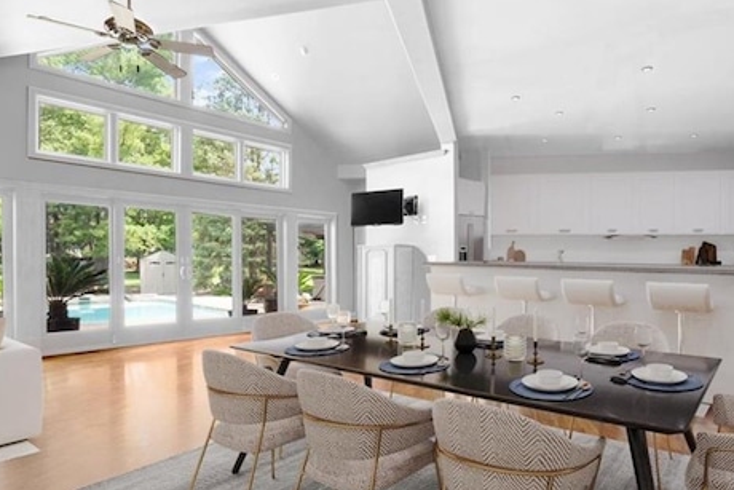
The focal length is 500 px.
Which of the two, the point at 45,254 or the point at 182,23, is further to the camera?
the point at 45,254

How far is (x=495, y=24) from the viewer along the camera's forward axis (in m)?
4.10

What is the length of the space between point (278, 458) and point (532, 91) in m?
4.51

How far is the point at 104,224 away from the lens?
22.7ft

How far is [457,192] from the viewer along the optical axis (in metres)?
7.20

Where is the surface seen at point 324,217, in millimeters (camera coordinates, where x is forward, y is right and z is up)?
(9523, -766, 497)

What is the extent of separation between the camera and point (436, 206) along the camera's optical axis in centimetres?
735

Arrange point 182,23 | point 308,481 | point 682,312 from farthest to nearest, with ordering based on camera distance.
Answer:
point 182,23, point 682,312, point 308,481

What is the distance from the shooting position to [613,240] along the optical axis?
8168 mm

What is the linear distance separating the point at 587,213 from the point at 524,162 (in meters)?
1.40

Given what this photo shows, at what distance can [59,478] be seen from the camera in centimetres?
285

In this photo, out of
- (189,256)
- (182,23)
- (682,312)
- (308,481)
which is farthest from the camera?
(189,256)

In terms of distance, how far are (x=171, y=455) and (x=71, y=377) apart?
2740 mm

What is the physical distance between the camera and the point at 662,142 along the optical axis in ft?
23.6

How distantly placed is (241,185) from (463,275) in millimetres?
4336

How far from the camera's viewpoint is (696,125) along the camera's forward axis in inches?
246

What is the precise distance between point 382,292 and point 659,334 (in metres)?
5.43

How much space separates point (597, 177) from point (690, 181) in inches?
53.5

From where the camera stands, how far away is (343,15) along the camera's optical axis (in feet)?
21.0

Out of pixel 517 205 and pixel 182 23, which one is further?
pixel 517 205

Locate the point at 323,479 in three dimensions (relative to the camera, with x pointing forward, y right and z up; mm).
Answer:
(1876, -161, -879)

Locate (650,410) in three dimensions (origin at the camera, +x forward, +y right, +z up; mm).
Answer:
(1584, 939, -550)

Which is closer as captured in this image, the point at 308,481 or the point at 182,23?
the point at 308,481
